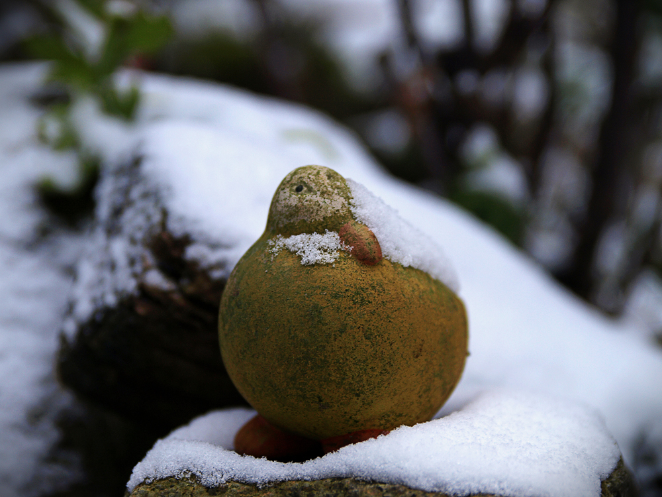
Q: I'd like to know the width of the ceramic bird figurine. Roughly is fine.
A: roughly 10 cm
Q: With the gripper opened to 2 cm, will the green leaf located at 148,33 fit between the fingers?
A: no
Q: what depth is the ceramic bird figurine at
Roughly is fine.
A: roughly 21 cm
